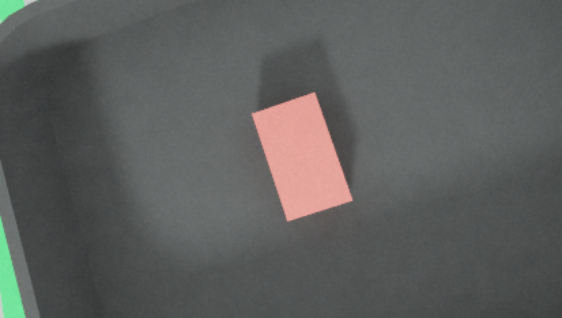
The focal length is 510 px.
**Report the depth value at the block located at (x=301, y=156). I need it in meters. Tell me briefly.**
Somewhere near 0.199 m.

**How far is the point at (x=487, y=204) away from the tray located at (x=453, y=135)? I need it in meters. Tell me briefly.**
Somewhere around 0.030 m.

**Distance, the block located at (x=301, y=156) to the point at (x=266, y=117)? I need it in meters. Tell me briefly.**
Straight line: 0.021 m.

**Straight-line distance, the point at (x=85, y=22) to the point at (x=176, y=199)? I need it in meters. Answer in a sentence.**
It's about 0.083 m.

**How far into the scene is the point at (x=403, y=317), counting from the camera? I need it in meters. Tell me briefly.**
Estimated at 0.213 m.

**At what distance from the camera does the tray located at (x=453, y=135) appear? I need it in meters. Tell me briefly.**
About 0.209 m.

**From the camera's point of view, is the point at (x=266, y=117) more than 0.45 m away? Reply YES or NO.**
NO.

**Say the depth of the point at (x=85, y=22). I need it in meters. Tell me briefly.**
0.198 m, roughly.

